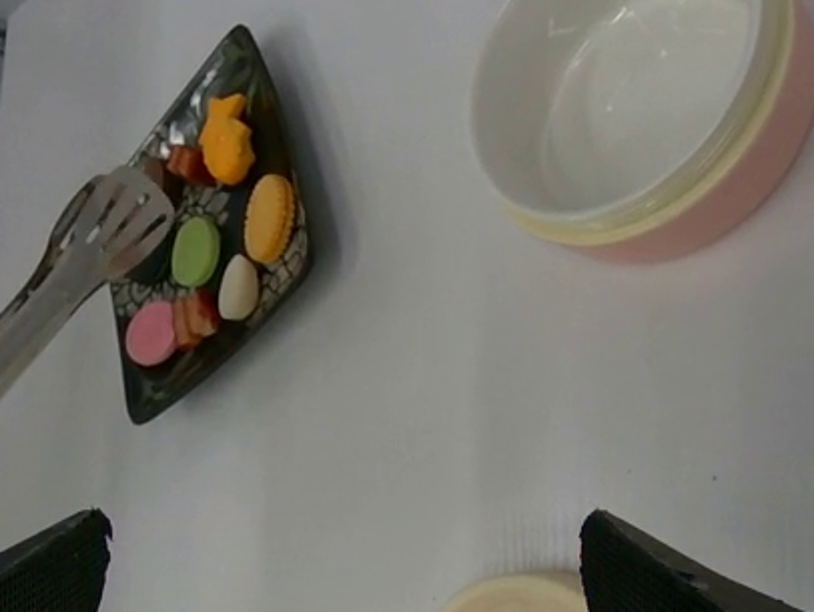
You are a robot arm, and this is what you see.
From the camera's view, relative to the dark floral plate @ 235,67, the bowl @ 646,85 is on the right.
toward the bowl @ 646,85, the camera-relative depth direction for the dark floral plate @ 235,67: closer
